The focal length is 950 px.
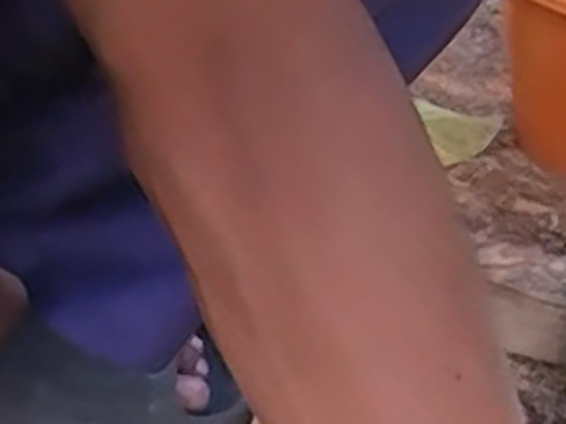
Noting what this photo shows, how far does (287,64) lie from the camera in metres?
0.243

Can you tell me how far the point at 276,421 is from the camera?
0.273 metres

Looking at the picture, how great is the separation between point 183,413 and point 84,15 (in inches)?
11.63

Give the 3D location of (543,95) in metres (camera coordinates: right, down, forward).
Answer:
(0.193, -0.087, 0.686)

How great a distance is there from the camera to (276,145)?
24.6cm

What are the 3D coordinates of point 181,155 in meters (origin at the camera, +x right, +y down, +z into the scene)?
(-0.025, -0.014, 0.253)

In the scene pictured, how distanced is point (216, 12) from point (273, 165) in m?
0.040

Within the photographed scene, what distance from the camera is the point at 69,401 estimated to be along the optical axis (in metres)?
0.503

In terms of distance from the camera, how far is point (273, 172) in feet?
0.812

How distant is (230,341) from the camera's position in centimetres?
27.2

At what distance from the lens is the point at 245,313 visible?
0.865ft

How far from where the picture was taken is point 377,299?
0.249 meters

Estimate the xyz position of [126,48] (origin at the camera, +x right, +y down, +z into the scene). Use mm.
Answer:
(-37, -40, 243)

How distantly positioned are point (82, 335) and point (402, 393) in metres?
0.235

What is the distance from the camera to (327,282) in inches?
9.86

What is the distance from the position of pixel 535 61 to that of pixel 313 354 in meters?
0.481

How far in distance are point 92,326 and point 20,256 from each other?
0.158 ft

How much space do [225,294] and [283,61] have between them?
0.217ft
